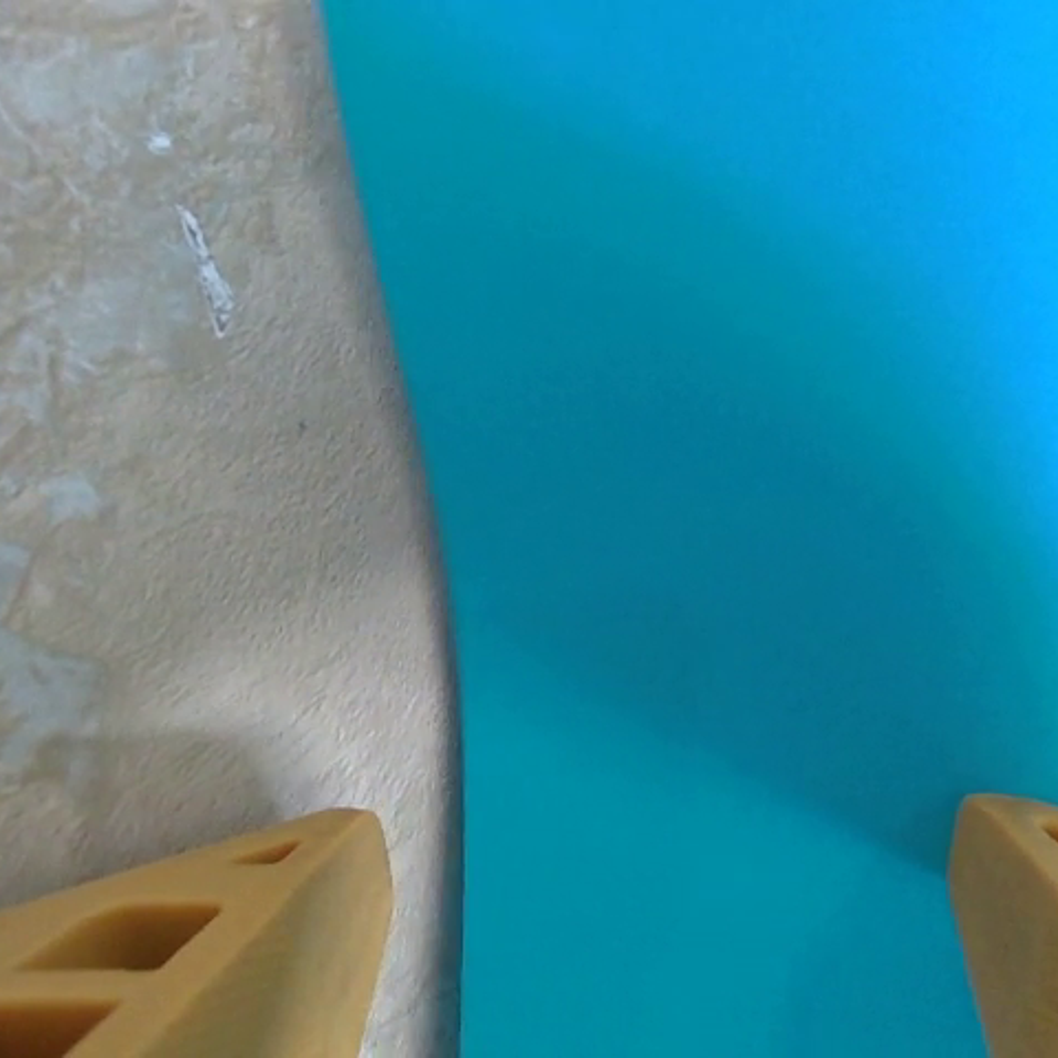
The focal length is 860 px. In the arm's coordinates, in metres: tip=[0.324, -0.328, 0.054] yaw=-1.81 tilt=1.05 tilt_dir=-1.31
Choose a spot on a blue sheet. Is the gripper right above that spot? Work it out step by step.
Blue sheet: at (812, 318)
Going straight down, the gripper lands at: (451, 782)
Offset right in the picture ≈ 0.010 m
Offset up in the picture ≈ 0.056 m
Picture right, in the arm's axes = (cos(yaw), sin(yaw)) = (cos(-1.81), sin(-1.81)) = (-0.237, -0.972)
Picture up, in the arm's axes = (-sin(yaw), cos(yaw)) = (0.972, -0.237)
Move = offset right × picture right + offset up × picture up = 0.010 × (-0.237, -0.972) + 0.056 × (0.972, -0.237) = (0.052, -0.023) m
New position = tip + move = (0.324, -0.328) + (0.052, -0.023) = (0.376, -0.351) m
Distance to move = √(0.052² + (-0.023)²) = 0.057 m
Lined up (within 0.02 m)? 0.057 ≥ 0.02, so no
